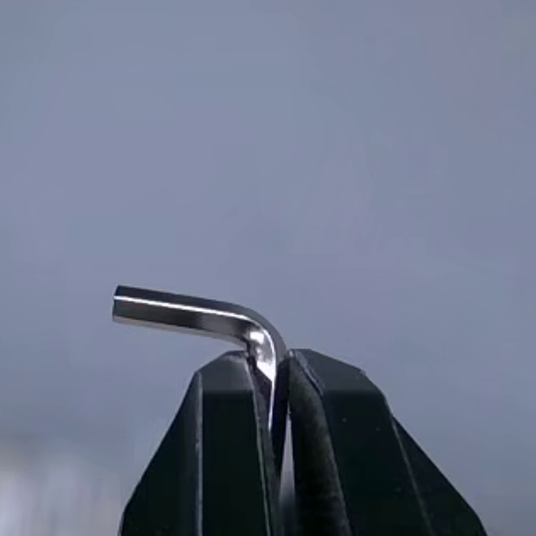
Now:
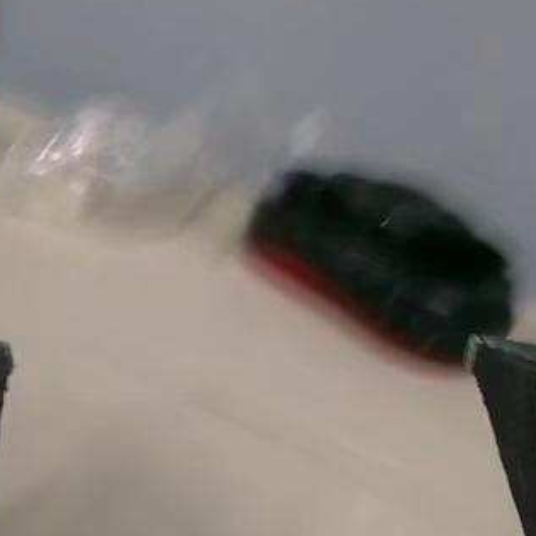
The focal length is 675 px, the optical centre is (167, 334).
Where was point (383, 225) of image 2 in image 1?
out of view
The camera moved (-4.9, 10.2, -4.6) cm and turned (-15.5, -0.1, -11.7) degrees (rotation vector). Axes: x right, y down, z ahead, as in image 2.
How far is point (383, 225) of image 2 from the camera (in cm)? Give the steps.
Match in image 1: out of view, so can't triangulate
Depth by eye ~ 47.4 cm
